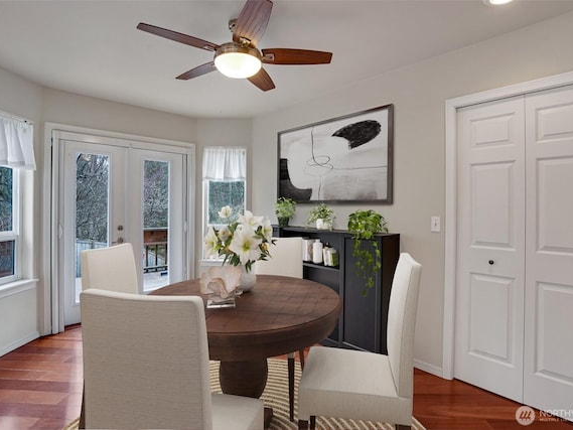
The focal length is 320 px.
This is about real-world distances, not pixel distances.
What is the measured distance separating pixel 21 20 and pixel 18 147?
1.29 meters

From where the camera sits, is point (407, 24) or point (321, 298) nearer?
point (321, 298)

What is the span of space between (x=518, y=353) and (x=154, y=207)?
386 cm

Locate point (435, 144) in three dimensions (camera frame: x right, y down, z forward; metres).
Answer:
(1.17, -0.56, 2.55)

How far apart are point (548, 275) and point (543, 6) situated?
1626 millimetres

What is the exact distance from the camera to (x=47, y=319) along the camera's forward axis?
128 inches

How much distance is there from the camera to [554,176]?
2046 mm

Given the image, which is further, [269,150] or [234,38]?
[269,150]

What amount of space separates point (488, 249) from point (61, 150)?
4.03 metres

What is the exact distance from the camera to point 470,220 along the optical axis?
95.1 inches

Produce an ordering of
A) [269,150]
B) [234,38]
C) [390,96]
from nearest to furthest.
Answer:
[234,38] < [390,96] < [269,150]

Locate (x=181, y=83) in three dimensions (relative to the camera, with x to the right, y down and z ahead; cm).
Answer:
(-100, -126, 308)

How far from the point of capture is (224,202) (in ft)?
14.3

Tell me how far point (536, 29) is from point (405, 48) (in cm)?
79

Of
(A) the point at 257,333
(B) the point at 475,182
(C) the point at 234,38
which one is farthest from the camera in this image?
(B) the point at 475,182

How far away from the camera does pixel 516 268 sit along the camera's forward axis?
7.21 feet

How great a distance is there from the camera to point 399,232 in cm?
278

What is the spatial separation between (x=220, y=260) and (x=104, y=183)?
1.63 m

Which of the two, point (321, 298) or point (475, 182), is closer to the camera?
point (321, 298)

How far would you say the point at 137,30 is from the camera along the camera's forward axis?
217 cm

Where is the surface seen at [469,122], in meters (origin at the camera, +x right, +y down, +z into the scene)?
(1.36, -0.69, 2.41)

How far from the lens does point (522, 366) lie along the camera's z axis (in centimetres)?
216

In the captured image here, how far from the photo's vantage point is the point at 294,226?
3.70 metres
